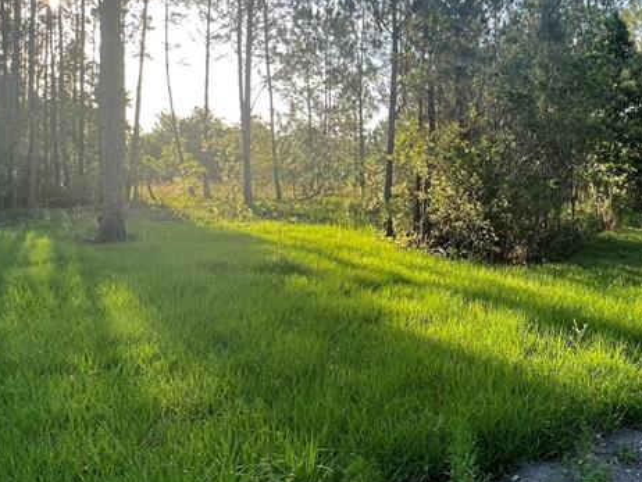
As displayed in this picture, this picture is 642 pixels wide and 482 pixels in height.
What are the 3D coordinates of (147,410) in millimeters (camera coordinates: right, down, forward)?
(-866, 884, 3396)

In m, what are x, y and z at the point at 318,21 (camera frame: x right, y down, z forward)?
(0.07, -9.12, 20.97)

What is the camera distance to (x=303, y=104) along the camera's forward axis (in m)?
27.5

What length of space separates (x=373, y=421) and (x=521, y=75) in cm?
867

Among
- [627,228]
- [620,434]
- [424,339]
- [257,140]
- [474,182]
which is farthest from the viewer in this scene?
[257,140]

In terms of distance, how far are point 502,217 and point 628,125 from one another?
30.0 ft

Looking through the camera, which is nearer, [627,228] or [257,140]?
[627,228]

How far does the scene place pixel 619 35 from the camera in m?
17.8

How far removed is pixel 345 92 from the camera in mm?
22646

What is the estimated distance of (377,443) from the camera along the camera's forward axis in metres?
2.74

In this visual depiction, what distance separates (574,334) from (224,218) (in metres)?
12.5

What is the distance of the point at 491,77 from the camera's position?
878 centimetres

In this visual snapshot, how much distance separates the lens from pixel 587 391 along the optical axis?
118 inches

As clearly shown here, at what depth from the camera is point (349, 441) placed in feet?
9.11

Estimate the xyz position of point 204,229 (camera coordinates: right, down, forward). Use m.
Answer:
(-2.34, -0.41, 12.81)

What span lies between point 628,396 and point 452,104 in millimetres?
7111

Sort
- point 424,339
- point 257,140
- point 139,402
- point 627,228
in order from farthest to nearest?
point 257,140 → point 627,228 → point 424,339 → point 139,402

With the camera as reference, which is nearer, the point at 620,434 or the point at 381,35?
the point at 620,434

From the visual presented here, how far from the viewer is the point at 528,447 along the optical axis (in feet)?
8.90

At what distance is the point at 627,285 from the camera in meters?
5.69

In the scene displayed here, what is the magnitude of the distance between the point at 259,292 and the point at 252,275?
3.32ft

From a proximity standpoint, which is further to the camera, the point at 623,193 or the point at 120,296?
the point at 623,193

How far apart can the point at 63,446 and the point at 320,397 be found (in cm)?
121
